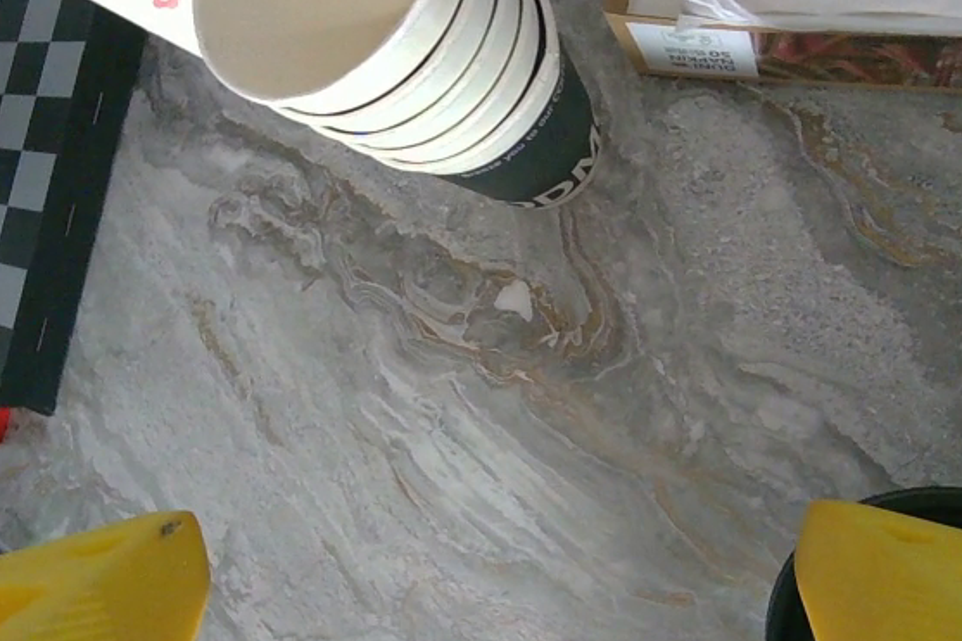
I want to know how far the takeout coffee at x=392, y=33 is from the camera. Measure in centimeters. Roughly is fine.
16
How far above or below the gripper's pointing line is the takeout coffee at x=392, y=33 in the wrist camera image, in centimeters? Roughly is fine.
6 up
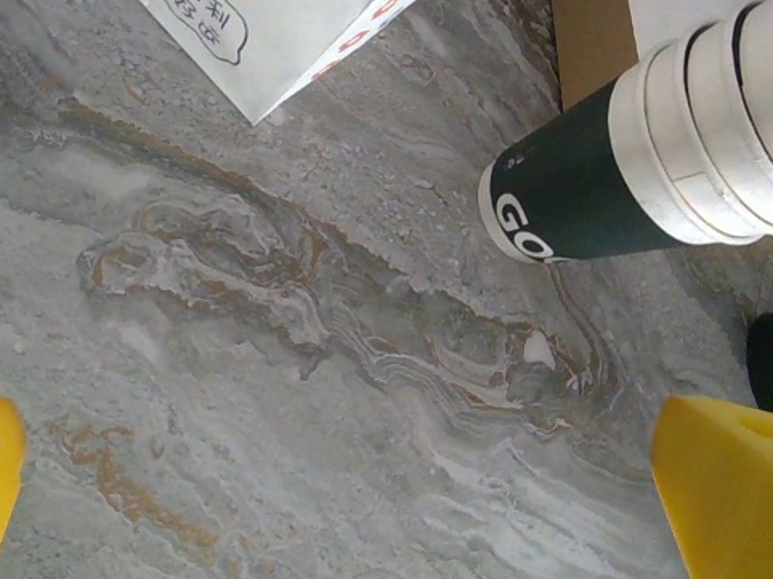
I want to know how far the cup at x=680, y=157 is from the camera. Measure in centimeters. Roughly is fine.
23
